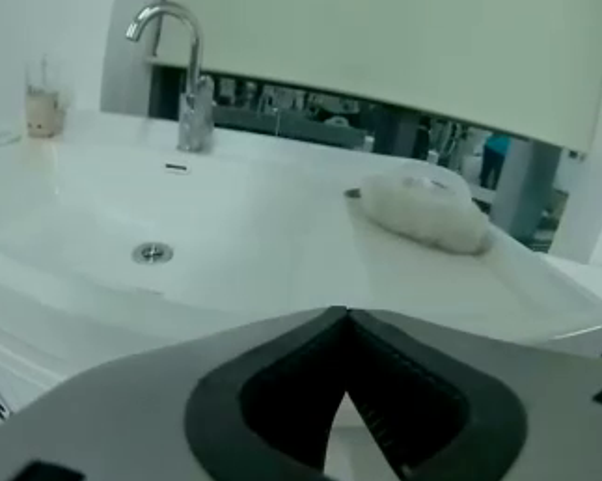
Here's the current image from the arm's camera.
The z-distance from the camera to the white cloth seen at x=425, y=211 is 31.4 cm.
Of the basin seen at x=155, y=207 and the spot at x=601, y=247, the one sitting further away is the spot at x=601, y=247.
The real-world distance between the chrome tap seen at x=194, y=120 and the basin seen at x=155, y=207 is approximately 17.2 cm.
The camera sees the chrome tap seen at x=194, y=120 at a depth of 44.4 cm.
